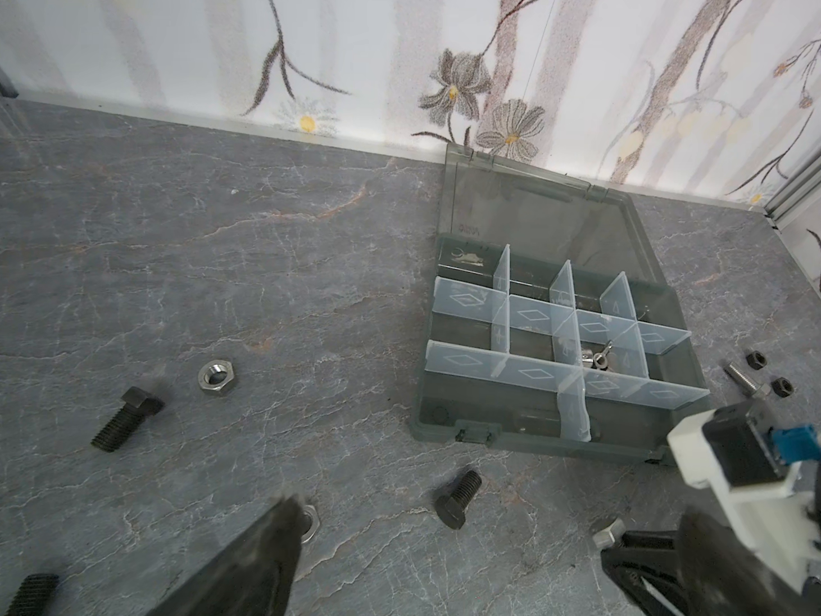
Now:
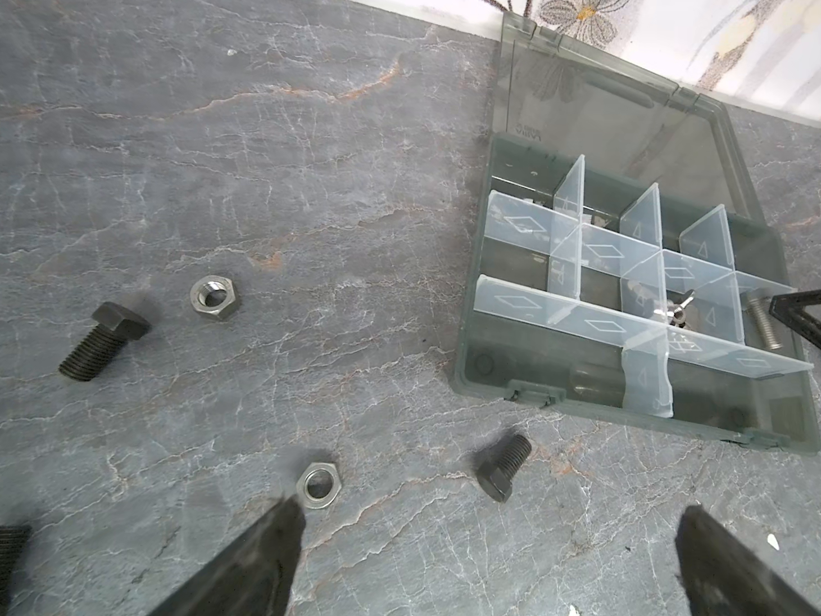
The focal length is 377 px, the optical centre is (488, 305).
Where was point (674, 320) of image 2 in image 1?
[596, 365]
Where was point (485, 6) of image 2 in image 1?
[433, 140]
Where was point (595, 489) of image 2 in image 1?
[540, 514]
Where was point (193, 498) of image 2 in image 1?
[193, 545]
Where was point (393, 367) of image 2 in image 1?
[363, 423]
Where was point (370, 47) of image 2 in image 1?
[343, 178]
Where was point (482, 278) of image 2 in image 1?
[430, 343]
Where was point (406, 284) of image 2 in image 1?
[373, 355]
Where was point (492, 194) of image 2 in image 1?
[437, 279]
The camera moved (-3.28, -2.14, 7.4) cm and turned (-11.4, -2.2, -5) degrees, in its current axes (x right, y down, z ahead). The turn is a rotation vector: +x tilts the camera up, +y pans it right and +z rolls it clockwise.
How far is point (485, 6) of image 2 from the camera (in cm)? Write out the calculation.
Same point in image 1: (433, 140)
Lens distortion: small, but non-square pixels can throw off triangulation
Depth by eye ≈ 42.7 cm
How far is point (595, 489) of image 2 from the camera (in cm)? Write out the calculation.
Same point in image 1: (540, 514)
Lens distortion: small, but non-square pixels can throw off triangulation
Depth by eye ≈ 28.3 cm
